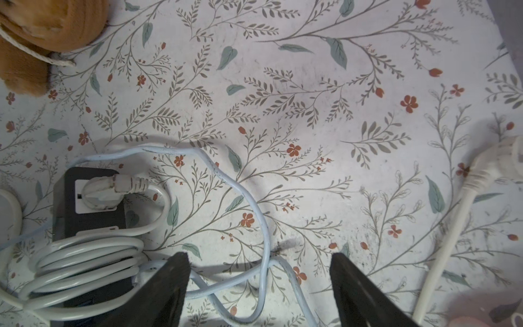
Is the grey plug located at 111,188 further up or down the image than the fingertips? Up.
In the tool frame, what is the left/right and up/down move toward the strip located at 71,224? Left 18.1 cm, then down 4.2 cm.
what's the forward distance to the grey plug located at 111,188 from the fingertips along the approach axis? 8.8 cm.
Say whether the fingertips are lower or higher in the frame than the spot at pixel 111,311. Higher.
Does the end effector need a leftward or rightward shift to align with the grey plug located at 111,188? Left.
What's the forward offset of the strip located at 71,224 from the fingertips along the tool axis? 6.7 cm.
